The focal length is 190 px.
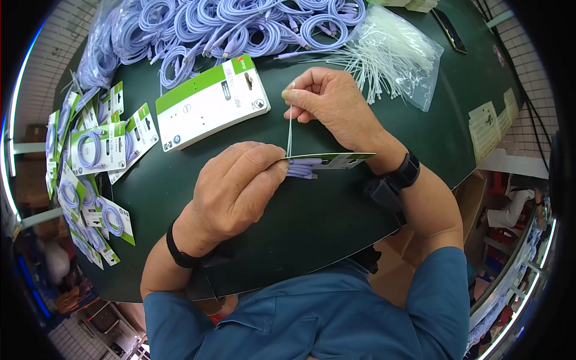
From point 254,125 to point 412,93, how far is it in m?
0.301

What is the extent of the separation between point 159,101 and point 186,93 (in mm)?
58

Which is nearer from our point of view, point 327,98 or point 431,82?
point 327,98

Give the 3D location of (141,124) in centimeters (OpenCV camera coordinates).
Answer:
(-28.8, -11.0, 28.6)

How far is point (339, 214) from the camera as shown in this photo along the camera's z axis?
0.290 m

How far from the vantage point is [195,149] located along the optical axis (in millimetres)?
294

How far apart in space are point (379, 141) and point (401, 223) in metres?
0.178

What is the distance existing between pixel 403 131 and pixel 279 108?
223mm

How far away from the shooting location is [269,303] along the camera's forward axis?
0.241m

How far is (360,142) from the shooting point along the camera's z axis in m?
0.200

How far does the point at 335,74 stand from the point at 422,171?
0.594ft

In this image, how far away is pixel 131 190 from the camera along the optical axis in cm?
30.3

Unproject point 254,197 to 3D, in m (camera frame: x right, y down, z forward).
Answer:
(-0.023, 0.016, 0.147)

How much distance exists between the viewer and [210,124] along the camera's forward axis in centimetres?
24.5

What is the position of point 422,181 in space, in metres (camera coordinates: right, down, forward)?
(0.198, 0.006, 0.206)

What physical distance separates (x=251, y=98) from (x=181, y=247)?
221 mm

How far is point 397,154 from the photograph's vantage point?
0.193 meters

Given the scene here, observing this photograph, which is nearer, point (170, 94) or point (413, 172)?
point (413, 172)

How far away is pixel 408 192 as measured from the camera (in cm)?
21.7

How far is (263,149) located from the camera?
157mm

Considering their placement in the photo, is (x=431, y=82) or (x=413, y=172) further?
(x=431, y=82)
